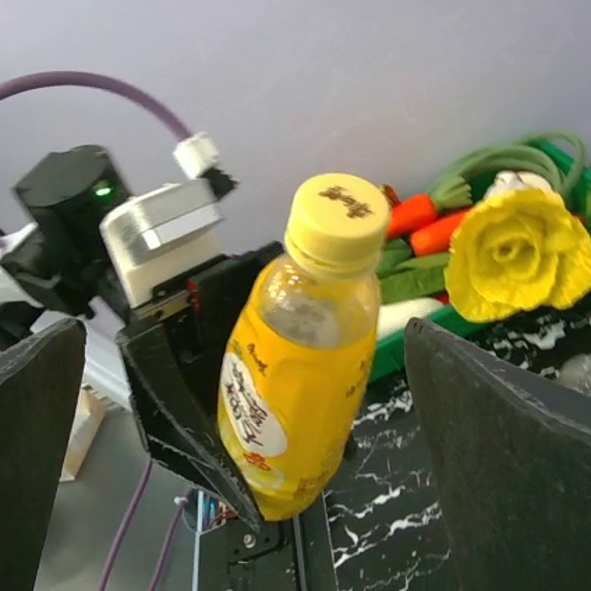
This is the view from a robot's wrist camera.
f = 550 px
Of the bottle and the yellow cap at (339, 215), which is smaller once you account for perspective? Answer: yellow cap
From the bottle, which vertical direction in the image leads to the yellow cap at (339, 215)? Say up or down. Answer: up
